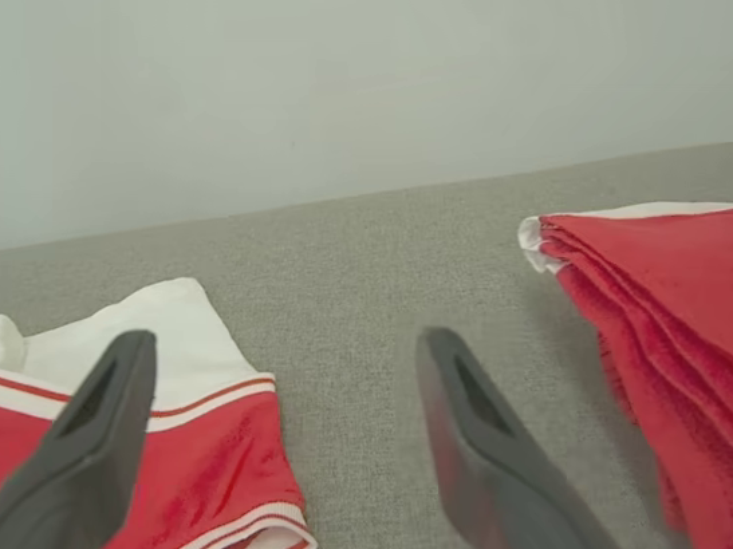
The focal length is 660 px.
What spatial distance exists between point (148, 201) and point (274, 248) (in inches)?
11.41

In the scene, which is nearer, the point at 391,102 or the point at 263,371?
the point at 263,371

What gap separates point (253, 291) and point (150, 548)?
16.5 cm

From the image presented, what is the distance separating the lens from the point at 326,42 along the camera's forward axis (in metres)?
0.568

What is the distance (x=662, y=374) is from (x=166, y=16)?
0.491 meters

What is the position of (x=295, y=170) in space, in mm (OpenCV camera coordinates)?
(-69, -98, 631)

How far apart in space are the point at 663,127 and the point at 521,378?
0.429m

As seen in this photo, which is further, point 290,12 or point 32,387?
point 290,12

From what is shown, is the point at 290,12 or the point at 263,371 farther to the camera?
the point at 290,12

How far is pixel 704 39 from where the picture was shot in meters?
0.578

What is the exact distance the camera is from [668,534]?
0.736 feet

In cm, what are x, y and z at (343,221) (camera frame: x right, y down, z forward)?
(-1.5, -3.4, 43.0)

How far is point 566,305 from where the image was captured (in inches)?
12.66

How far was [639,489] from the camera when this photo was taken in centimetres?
23.8

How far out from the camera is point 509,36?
1.875 feet

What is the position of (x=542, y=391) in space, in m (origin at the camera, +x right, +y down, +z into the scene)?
(0.071, 0.049, 0.278)

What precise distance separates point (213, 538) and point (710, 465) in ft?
0.523

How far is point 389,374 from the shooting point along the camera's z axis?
0.293m

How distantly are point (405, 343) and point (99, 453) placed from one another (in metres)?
0.236

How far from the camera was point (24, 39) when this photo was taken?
55.3 centimetres

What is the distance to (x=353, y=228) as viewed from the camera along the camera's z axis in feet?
1.378
